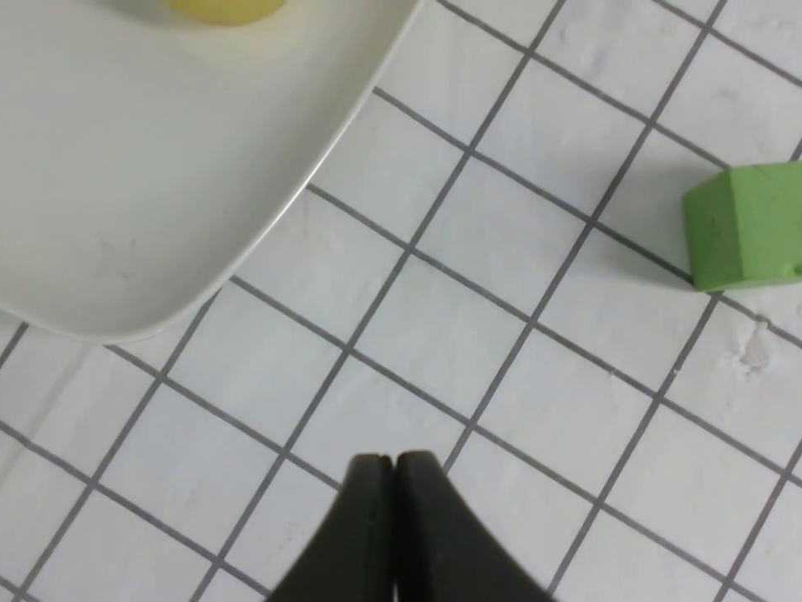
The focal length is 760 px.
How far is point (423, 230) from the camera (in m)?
0.260
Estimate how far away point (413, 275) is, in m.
0.258
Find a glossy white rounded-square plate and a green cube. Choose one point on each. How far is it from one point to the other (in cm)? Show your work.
Glossy white rounded-square plate: at (70, 145), depth ~ 25.4 cm
Green cube: at (768, 214), depth ~ 22.4 cm
Difference across the image ~ 21.8 cm
Depth difference = 25.4 - 22.4 = 3.0 cm
Straight-line distance = sqrt(difference across the image**2 + depth difference**2) = sqrt(21.8**2 + 3.0**2) = 22.0 cm
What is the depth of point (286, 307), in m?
0.257
